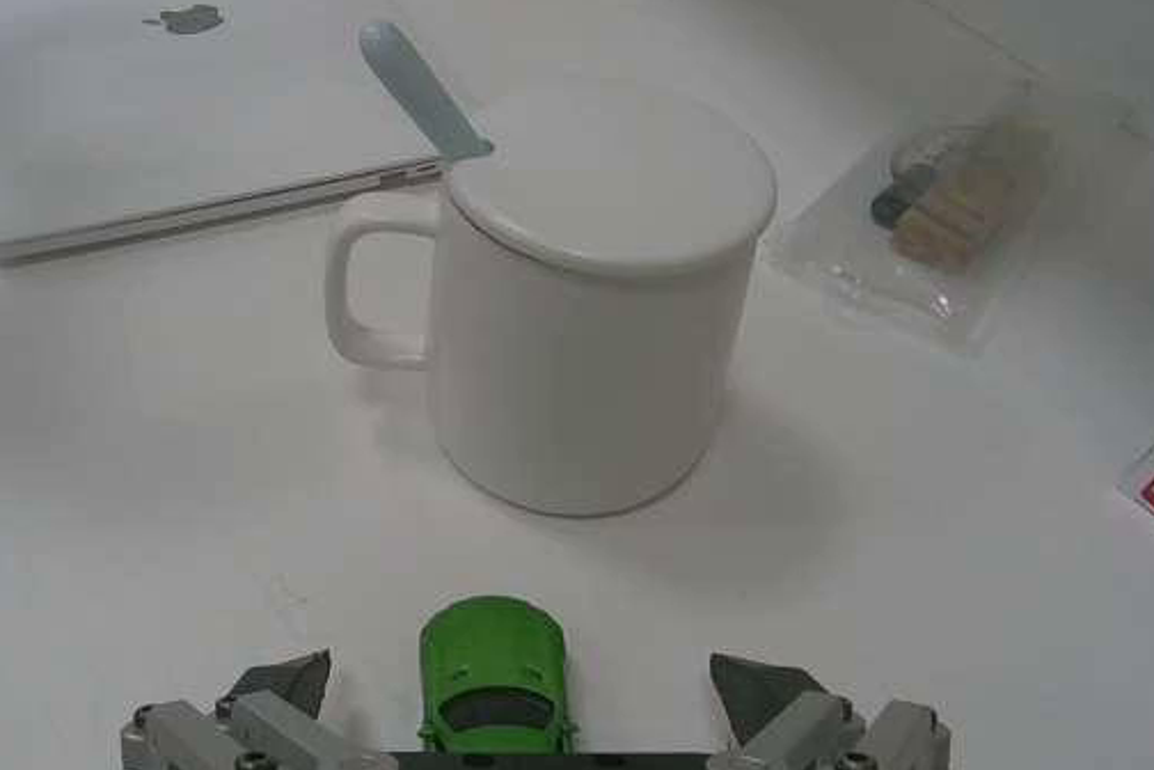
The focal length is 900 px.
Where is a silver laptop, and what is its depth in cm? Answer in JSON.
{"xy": [195, 85], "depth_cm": 40.5}
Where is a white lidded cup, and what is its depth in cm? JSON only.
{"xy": [594, 326], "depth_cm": 21.7}
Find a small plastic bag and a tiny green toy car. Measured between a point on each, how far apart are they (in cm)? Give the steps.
Small plastic bag: at (937, 198), depth ≈ 36.3 cm
Tiny green toy car: at (491, 681), depth ≈ 21.6 cm
Difference in the image plane ≈ 24.5 cm
Depth difference = 36.3 - 21.6 = 14.7 cm
Straight-line distance = √(difference in the image plane² + depth difference²) = √(24.5² + 14.7²) = 28.6 cm
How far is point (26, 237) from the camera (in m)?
0.333
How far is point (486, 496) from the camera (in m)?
0.276
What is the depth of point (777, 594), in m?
0.258
